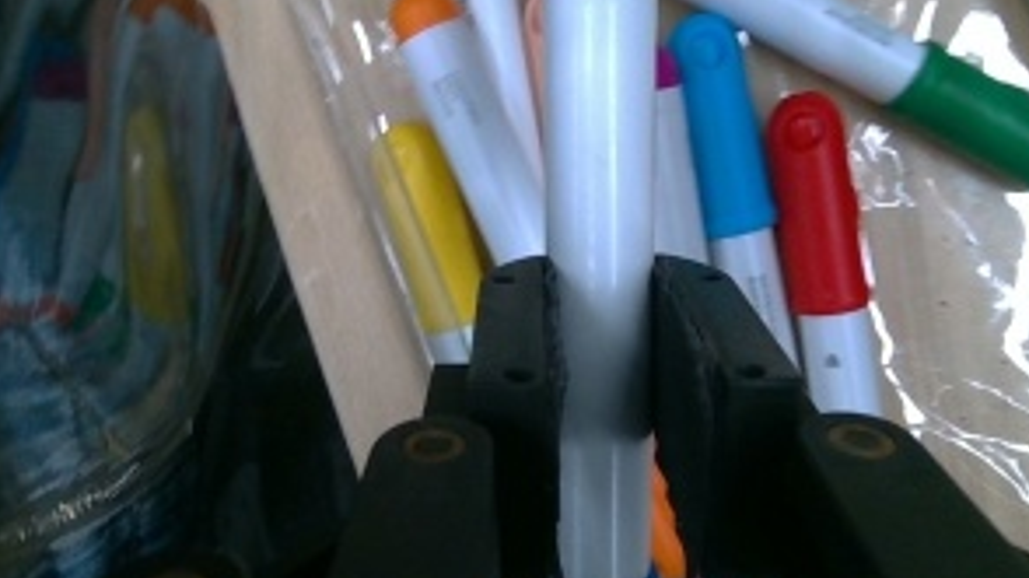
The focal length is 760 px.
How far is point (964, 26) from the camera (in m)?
0.167
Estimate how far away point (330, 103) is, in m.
0.181
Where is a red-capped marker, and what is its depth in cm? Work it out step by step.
Position in the image: (820, 257)
Opposite edges: (780, 261), (860, 251)
Apparent span = sqrt((860 - 780)^2 + (261 - 251)^2) = 81 px
Actual span: about 1.7 cm
Depth = focal length * actual span / apparent span = 760 * 1.7 / 81 = 16.0 cm
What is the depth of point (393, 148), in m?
0.172
